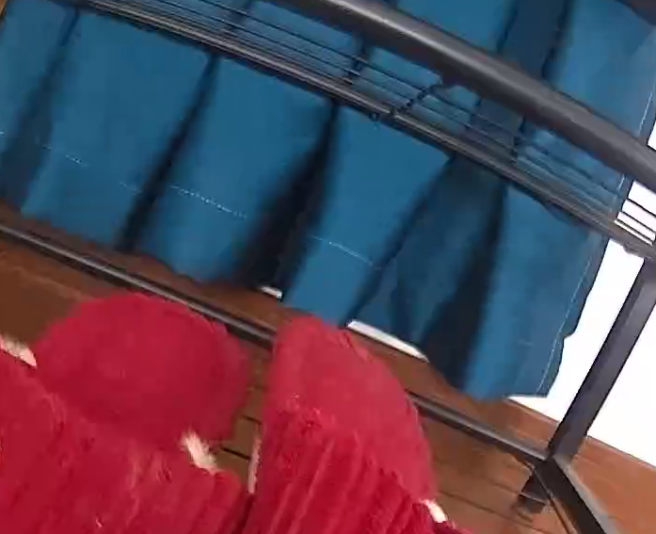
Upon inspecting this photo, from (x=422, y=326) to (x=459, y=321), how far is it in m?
0.036

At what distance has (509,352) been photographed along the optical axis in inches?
22.12

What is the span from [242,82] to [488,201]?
215mm

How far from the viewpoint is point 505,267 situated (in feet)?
1.803

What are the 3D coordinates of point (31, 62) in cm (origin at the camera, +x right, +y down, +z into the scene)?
(-23.2, -17.2, 51.6)

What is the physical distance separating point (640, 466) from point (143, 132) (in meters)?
0.579

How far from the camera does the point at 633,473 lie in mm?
663

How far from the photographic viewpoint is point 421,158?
0.535m

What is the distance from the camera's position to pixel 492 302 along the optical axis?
21.72 inches

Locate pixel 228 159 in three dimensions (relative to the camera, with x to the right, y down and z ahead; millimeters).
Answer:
(-73, -82, 523)

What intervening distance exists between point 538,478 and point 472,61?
1.416 ft

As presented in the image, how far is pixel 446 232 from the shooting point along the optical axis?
56.7cm

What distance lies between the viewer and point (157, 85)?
1.710 feet

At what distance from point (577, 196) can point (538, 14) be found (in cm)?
15.3

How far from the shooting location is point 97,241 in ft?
1.726

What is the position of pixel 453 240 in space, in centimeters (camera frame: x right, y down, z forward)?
(10.2, -2.3, 57.0)

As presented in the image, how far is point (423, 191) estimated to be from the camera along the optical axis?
1.767 ft

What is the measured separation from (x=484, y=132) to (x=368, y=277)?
14.9cm
